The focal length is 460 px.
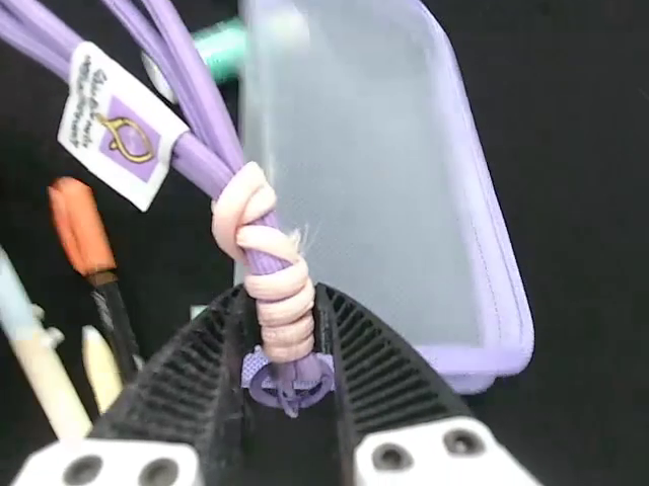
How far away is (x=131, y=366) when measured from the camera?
0.643ft

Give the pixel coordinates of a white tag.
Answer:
(120, 124)

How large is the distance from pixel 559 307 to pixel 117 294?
0.226 metres

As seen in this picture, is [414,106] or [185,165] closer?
[185,165]

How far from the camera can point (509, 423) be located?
0.231 m

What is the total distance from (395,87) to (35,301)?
0.700 feet

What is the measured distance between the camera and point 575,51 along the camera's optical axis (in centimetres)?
30.3

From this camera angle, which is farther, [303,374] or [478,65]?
[478,65]

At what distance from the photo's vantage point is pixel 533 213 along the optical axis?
0.264 metres

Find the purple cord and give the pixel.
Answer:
(205,151)

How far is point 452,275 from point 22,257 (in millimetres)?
206

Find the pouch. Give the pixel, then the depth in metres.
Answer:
(375, 182), 0.249 metres

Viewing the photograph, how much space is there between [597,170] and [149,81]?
0.263 meters

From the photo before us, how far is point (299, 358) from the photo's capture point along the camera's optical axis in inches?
4.85

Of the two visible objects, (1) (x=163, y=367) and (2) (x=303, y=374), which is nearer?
(1) (x=163, y=367)

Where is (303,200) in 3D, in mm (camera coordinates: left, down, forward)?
(8, -20, 238)

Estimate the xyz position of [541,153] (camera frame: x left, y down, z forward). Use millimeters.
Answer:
(-133, -51, 276)

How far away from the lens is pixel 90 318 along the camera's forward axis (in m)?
0.202

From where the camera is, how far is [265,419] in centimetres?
20.6

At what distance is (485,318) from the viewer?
0.793 ft
